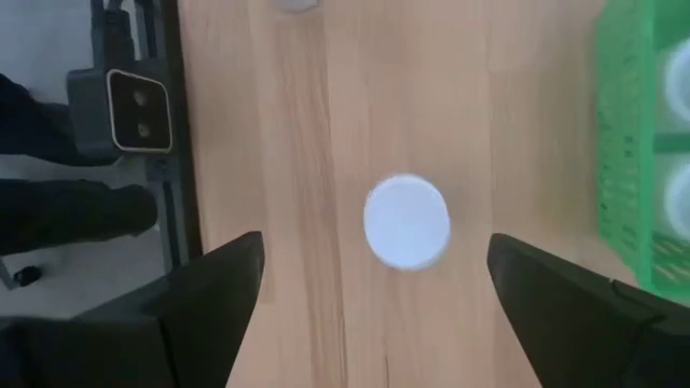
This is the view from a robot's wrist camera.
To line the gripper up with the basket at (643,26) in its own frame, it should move 11.1 centimetres to the right and 6.9 centimetres up.
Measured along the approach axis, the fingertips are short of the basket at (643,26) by 6.1 centimetres.
